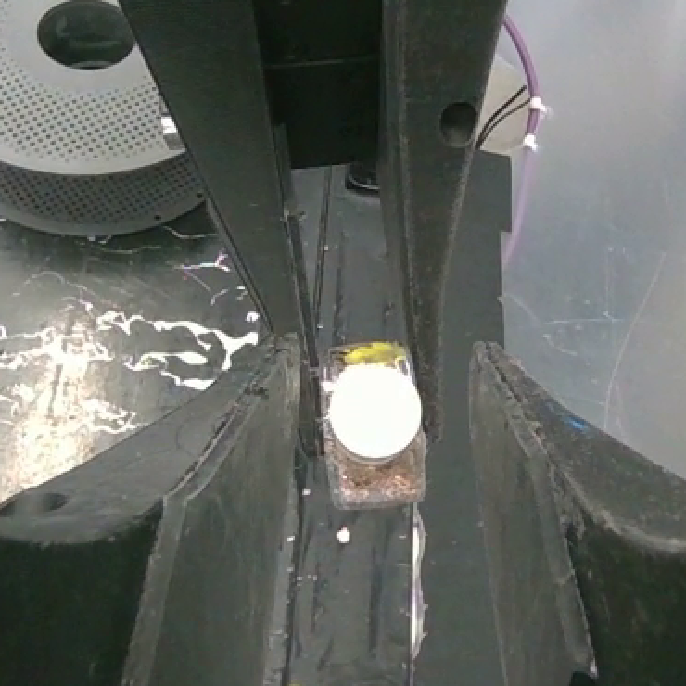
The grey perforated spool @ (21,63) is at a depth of 17 inches.
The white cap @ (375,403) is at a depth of 5 inches.
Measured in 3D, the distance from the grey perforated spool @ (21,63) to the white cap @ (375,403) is 15 inches.
